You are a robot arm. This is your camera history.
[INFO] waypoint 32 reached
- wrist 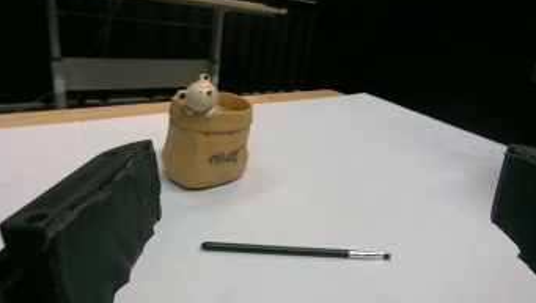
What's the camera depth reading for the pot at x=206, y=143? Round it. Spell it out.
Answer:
thirty-one centimetres
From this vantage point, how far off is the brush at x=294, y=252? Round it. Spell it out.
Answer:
twenty-six centimetres
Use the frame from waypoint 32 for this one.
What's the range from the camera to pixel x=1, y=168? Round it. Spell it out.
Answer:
thirty-one centimetres
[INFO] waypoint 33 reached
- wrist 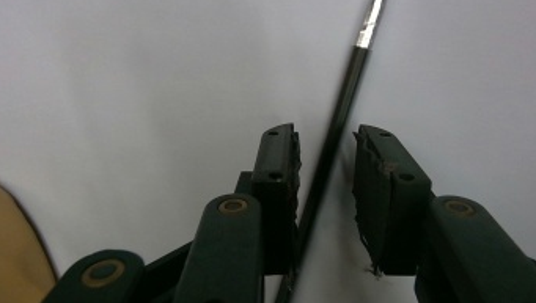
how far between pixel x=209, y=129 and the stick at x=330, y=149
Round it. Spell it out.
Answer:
four centimetres
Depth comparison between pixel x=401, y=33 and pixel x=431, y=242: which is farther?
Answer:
pixel x=401, y=33
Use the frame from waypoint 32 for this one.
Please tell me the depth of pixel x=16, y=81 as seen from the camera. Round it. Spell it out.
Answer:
one hundred eighty-five centimetres
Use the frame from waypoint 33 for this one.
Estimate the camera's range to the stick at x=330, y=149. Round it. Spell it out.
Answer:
eleven centimetres
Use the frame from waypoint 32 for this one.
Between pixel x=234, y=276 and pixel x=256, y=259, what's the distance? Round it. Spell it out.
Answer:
two centimetres
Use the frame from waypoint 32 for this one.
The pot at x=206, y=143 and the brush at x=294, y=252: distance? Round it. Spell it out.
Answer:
twelve centimetres
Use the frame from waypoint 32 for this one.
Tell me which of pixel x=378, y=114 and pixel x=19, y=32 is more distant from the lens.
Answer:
pixel x=19, y=32
